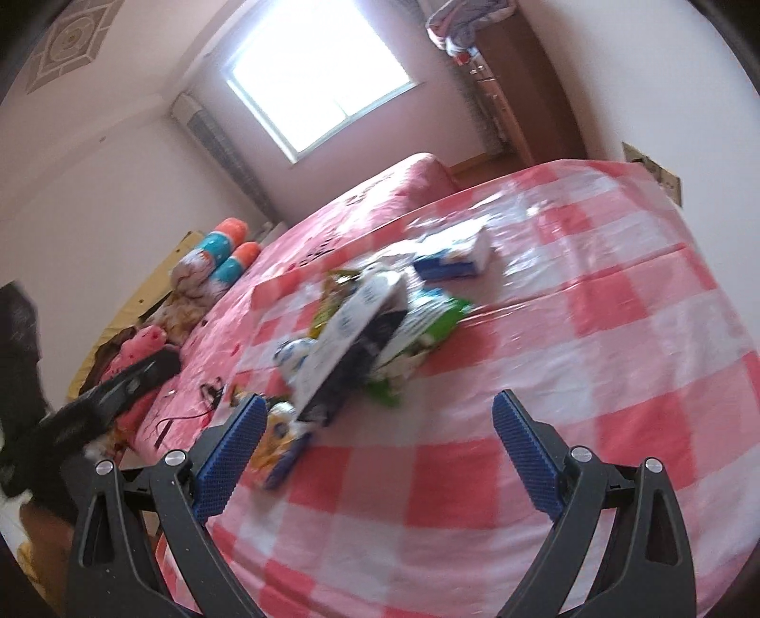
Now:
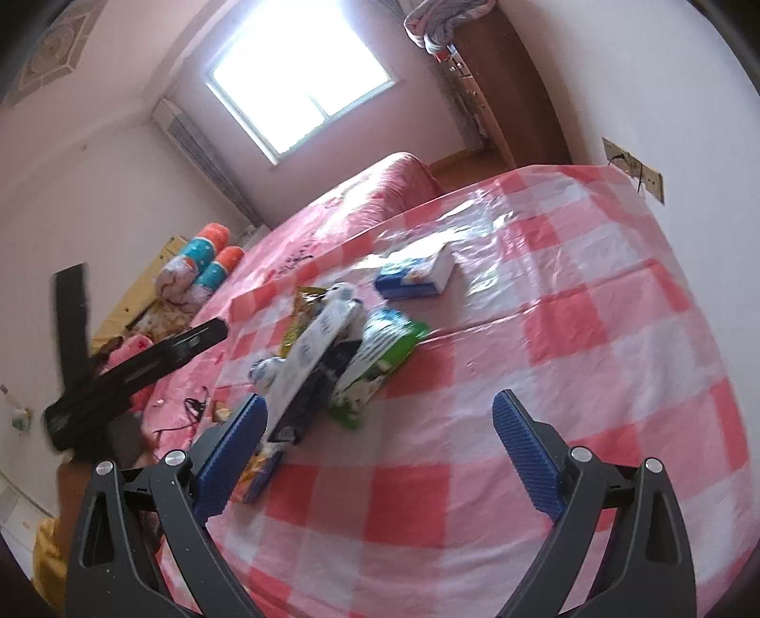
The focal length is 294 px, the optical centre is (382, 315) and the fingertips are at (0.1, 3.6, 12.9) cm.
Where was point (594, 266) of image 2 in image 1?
[628, 249]
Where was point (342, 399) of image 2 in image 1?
[381, 375]
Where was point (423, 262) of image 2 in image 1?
[463, 242]
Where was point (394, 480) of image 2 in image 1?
[438, 458]
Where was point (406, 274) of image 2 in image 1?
[446, 253]
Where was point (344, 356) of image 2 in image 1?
[388, 328]
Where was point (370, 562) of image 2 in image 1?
[410, 549]
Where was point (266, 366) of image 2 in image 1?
[293, 347]
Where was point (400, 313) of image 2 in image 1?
[441, 290]
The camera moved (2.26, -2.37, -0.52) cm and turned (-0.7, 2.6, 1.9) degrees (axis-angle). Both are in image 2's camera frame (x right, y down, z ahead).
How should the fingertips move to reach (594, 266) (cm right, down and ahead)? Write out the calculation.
Same point in image 1: (628, 249)
Lens distortion: too large to triangulate
Depth by eye ~ 18.2 cm
Right of the camera ~ 16.4 cm
Down from the camera ~ -3.7 cm
From the fingertips = (right, down, depth) - fingertips = (16.4, -3.7, 18.2) - (0.1, 3.6, 12.9) = (16.3, -7.3, 5.3) cm
Is that point where the fingertips would close? no
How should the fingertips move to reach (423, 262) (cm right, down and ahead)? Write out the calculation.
Same point in image 1: (463, 242)
Lens distortion: too large to triangulate
Depth by eye ~ 27.1 cm
Right of the camera ~ 3.9 cm
Down from the camera ~ -5.0 cm
From the fingertips = (right, down, depth) - fingertips = (3.9, -5.0, 27.1) - (0.1, 3.6, 12.9) = (3.8, -8.6, 14.2) cm
Is that point where the fingertips would close? no
